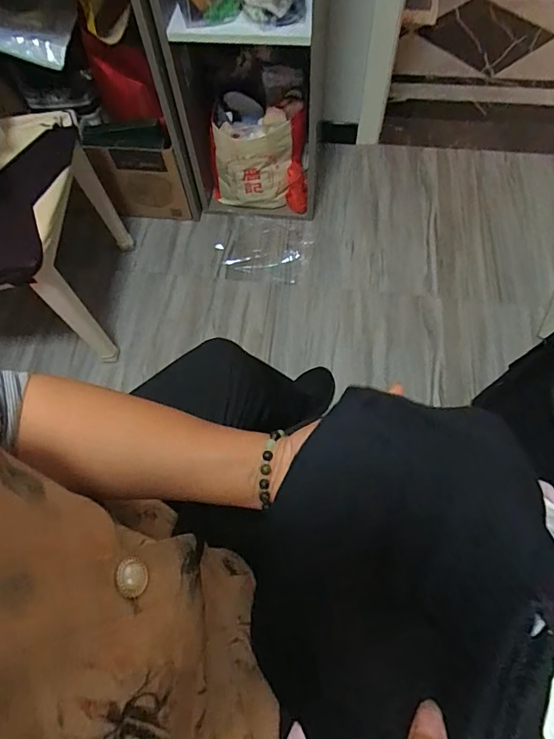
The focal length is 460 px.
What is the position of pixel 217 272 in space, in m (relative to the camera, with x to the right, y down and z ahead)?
(-0.176, -0.292, 1.339)

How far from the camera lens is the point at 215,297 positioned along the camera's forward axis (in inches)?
51.90

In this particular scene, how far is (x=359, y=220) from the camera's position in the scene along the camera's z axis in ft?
4.607

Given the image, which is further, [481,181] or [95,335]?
[481,181]

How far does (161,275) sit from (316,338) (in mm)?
503

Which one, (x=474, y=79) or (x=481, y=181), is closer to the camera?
(x=481, y=181)

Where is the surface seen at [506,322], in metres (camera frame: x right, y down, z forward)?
(0.634, -0.136, 1.257)

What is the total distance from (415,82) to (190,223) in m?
1.019

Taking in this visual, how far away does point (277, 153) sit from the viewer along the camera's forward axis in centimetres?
122.4

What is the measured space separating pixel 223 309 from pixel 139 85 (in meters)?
0.600

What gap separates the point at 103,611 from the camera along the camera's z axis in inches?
9.19

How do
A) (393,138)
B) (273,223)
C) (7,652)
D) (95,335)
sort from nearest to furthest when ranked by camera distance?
(7,652), (95,335), (273,223), (393,138)

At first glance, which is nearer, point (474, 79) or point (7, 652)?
point (7, 652)

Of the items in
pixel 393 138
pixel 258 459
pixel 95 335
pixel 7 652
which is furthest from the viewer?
pixel 393 138

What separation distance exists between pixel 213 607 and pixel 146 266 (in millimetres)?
1158

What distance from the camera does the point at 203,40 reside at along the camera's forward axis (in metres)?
0.984

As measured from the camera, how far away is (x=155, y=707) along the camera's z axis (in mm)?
215

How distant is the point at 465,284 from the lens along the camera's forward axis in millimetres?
1301

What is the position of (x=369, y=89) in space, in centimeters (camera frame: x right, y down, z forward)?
(30.7, -93.2, 147.0)

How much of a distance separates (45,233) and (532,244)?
1332 millimetres

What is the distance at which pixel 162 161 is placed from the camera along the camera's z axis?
1239mm

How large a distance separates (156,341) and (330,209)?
2.207 ft

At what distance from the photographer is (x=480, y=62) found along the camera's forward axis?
1.884 m
